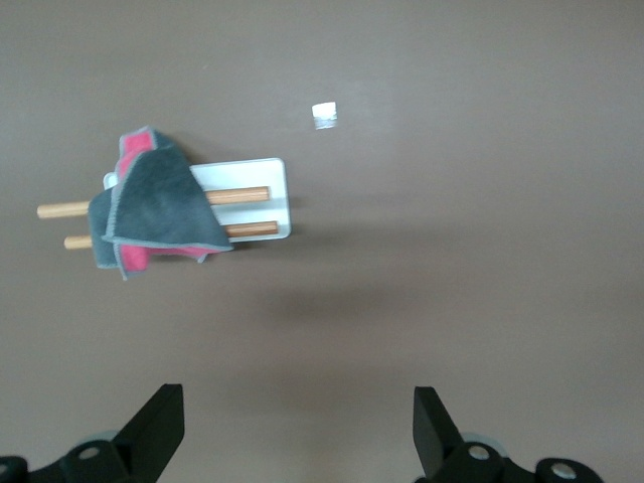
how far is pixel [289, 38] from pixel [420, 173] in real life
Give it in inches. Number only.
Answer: 9.2
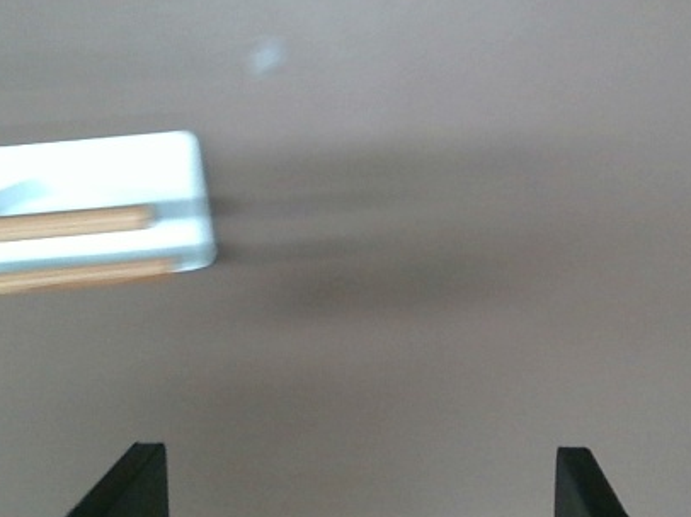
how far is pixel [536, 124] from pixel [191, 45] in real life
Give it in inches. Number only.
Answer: 10.4
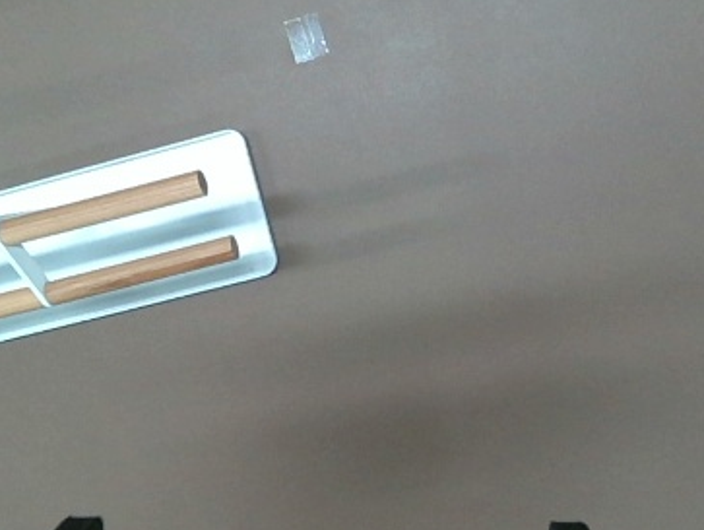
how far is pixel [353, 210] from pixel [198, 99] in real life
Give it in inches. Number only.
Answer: 5.3
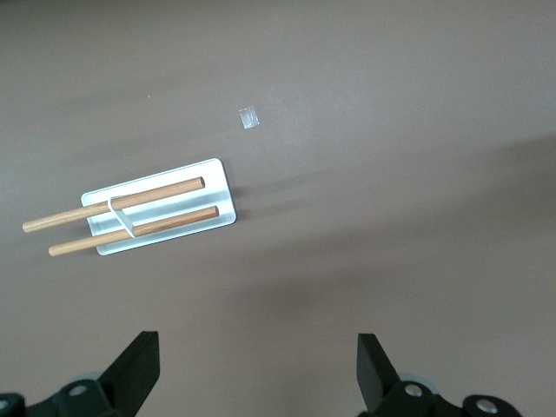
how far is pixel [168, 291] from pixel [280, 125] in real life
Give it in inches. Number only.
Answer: 12.8
